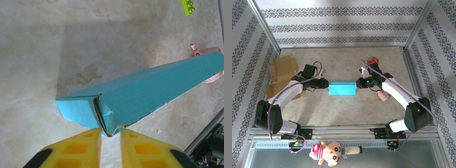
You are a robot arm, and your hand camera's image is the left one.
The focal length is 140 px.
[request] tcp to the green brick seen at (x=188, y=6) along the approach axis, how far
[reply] Roughly 36.4 cm ahead of the tips.
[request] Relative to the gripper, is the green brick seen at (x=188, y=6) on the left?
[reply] no
